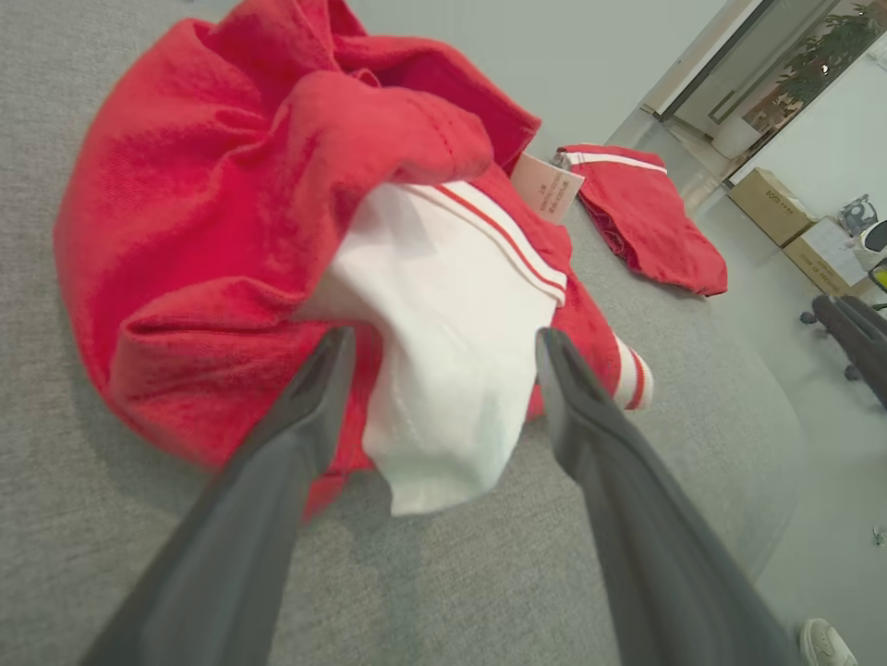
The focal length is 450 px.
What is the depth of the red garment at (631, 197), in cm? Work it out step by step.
Real size ≈ 16.1 cm
Opposite edges: (599, 146), (688, 289)
Size in the image = √((688 - 599)² + (289 - 146)²) = 168 px
Depth = focal length · real size / size in the image = 450 · 16.1 / 168 = 43.1 cm
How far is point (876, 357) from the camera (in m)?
0.173
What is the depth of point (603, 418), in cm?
7.9
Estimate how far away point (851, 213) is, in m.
3.002
